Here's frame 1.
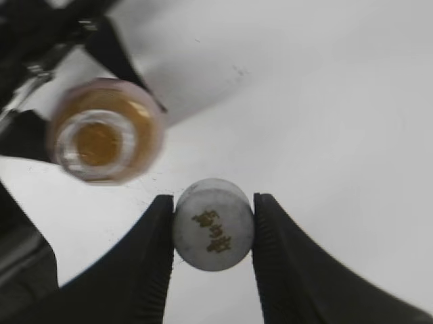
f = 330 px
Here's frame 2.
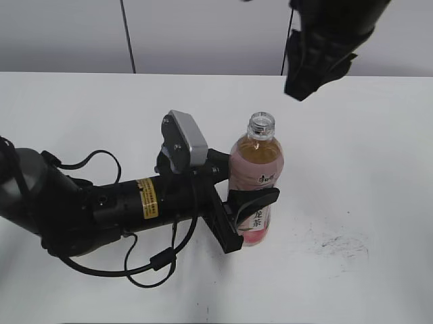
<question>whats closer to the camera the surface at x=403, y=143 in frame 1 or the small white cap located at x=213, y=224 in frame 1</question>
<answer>The small white cap located at x=213, y=224 in frame 1</answer>
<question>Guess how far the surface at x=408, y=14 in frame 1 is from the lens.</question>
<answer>15.3 inches</answer>
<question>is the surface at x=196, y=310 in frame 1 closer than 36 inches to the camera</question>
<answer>Yep</answer>
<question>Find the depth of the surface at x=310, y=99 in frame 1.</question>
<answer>14.9 inches</answer>
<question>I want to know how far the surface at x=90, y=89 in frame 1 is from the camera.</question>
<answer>7.4 inches</answer>
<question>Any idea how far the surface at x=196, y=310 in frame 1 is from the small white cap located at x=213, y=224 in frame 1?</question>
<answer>12.7 inches</answer>
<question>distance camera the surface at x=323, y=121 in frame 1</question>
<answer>15.2 inches</answer>
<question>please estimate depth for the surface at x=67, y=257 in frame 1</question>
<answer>13.8 inches</answer>
